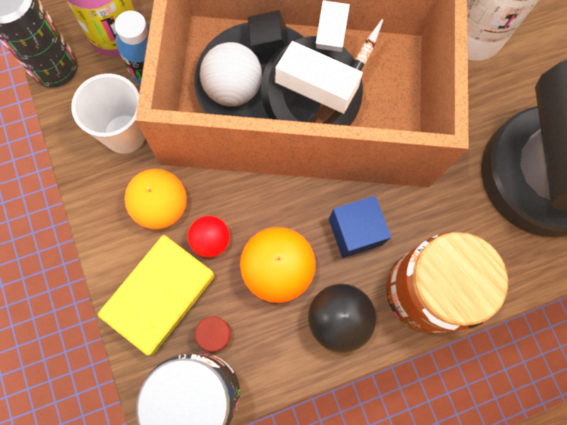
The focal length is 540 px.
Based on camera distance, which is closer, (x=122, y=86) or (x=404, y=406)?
(x=122, y=86)

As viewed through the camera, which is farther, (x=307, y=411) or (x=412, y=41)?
(x=307, y=411)

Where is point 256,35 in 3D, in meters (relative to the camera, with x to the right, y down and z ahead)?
(-0.029, -0.190, 0.582)

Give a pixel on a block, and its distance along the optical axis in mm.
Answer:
(358, 227), 544 mm

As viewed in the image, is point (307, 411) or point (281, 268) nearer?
point (281, 268)

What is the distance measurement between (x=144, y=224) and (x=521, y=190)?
15.45 inches

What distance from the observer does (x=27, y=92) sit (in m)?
1.330

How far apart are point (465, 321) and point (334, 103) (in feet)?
0.760

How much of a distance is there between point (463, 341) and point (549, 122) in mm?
829

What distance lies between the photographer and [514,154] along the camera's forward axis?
1.905ft

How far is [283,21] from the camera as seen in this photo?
0.596 meters

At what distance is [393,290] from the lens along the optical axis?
54.0cm

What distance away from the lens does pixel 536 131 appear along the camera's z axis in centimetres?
58.8

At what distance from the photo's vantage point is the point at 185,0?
0.603m

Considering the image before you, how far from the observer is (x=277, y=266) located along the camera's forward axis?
508 mm

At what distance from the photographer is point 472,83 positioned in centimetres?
63.9

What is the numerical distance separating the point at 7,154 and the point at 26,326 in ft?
1.348

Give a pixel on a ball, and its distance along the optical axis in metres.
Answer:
[230,74], 0.555 metres

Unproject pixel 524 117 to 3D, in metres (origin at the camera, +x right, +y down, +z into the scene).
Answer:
(0.263, -0.103, 0.592)

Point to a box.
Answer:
(317,76)
